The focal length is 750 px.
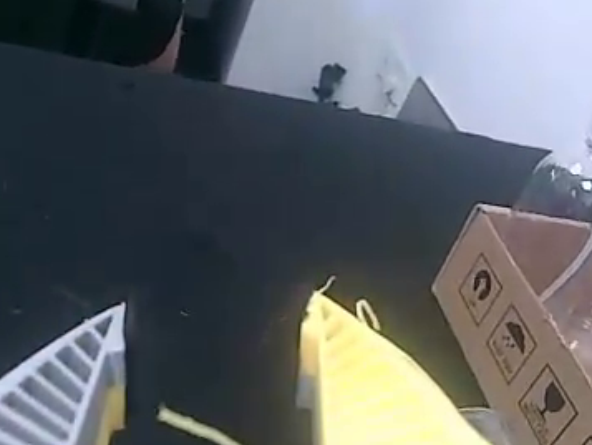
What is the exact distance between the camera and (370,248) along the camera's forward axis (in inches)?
17.13

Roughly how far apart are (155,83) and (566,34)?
0.919 m

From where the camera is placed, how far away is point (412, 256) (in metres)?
0.442

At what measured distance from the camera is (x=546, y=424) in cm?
33.7

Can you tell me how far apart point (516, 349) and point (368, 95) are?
58.62 inches

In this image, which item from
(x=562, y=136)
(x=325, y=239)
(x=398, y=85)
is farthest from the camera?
(x=398, y=85)

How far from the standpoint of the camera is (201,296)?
0.358m

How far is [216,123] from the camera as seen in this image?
49.0 centimetres

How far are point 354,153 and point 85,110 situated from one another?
0.596ft

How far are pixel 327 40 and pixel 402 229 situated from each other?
1.490 metres

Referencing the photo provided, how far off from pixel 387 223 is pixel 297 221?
0.199 feet

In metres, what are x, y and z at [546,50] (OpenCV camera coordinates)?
(0.406, -0.281, 1.275)

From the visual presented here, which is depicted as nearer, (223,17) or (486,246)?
(486,246)

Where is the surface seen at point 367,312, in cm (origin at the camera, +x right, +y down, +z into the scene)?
(3.6, 4.6, 39.1)

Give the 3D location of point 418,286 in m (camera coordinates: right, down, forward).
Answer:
(0.067, 0.035, 0.423)

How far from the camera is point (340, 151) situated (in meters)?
0.513

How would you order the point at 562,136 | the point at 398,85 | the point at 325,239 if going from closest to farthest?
1. the point at 325,239
2. the point at 562,136
3. the point at 398,85

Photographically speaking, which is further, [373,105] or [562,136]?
[373,105]

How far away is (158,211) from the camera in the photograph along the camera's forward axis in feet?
1.309

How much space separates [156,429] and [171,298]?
73mm

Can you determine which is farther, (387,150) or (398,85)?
(398,85)

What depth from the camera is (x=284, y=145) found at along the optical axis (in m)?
0.496

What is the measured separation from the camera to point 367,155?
52.0 cm
